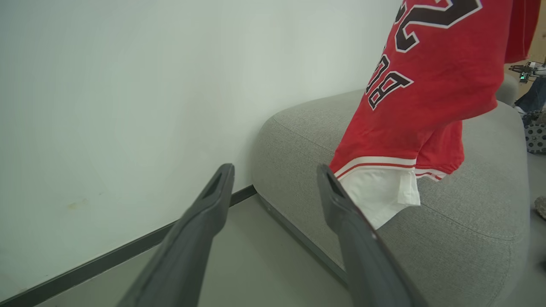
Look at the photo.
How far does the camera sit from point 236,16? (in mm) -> approximately 421 mm
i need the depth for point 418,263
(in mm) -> approximately 316 mm
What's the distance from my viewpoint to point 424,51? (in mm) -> approximately 221 mm
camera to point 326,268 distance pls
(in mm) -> approximately 553 mm
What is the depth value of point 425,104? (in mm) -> approximately 234 mm
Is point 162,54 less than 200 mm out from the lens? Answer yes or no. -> no
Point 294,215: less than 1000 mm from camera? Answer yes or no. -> yes
